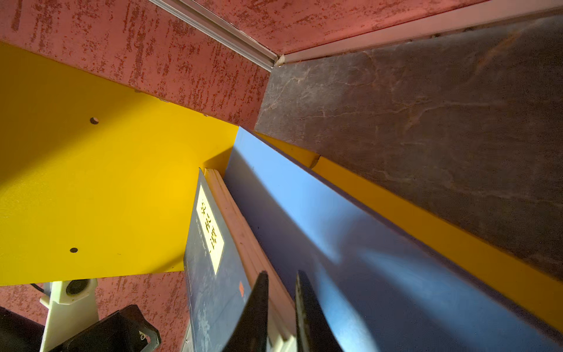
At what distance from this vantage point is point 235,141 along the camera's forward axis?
24.5 cm

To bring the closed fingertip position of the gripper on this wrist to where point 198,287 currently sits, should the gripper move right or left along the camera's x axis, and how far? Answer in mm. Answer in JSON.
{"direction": "left", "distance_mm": 79}

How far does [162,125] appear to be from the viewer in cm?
20.1

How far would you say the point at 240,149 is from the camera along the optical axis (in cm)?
22.6

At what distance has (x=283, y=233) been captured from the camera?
0.14m

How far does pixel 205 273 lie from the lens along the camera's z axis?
0.18m

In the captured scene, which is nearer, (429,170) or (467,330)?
(467,330)

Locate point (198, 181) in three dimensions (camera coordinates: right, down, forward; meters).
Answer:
(-0.094, 0.011, 0.235)

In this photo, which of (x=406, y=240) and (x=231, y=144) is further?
(x=231, y=144)

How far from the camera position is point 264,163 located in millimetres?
176

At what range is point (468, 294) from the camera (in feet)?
0.20

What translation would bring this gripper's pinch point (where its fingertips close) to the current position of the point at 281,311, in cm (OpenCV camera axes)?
(0.3, 1.5, 0.4)

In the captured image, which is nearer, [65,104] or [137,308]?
[65,104]

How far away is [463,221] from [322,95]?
9.97 inches

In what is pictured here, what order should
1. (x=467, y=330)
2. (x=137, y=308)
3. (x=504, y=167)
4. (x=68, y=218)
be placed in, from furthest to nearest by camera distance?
1. (x=137, y=308)
2. (x=68, y=218)
3. (x=504, y=167)
4. (x=467, y=330)

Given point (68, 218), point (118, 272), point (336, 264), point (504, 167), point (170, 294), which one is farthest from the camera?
point (170, 294)

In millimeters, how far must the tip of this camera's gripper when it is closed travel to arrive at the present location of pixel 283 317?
17

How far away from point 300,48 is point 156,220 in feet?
1.43

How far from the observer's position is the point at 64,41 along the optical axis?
1.202 feet

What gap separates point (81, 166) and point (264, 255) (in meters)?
0.19

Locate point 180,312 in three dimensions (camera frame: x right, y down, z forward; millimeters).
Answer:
(-326, 442, 658)

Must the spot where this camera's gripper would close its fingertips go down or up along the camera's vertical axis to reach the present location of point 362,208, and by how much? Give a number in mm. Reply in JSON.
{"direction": "up", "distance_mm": 34}

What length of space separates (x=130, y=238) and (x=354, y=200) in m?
0.25

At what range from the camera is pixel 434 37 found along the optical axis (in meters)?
0.22

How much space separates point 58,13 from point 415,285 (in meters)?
0.61

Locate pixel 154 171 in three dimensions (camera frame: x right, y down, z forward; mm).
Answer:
(-133, 0, 211)

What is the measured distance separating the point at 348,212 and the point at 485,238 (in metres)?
0.15
